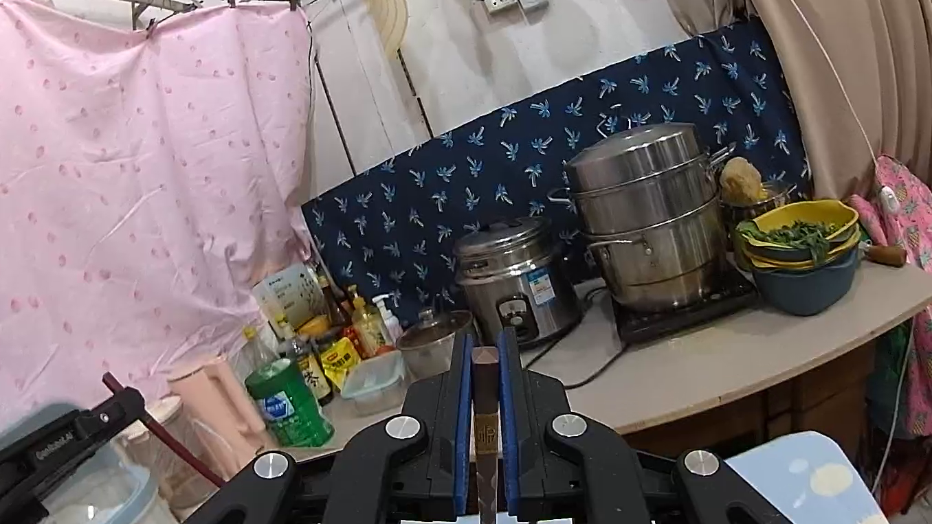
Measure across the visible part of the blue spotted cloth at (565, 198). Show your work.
Real span ≈ 51.9 cm
Edges: (526, 99), (595, 275)
Span in the image = √((595 − 526)² + (275 − 99)²) = 189 px
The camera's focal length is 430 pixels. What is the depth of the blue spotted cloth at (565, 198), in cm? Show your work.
Depth = focal length × real span ÷ span in the image = 430 × 51.9 ÷ 189 = 118.1 cm
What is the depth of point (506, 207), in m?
1.138
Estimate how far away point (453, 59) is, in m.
1.186
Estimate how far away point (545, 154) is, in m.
1.080
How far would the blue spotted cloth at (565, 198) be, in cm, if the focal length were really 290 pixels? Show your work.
Depth = focal length × real span ÷ span in the image = 290 × 51.9 ÷ 189 = 79.6 cm
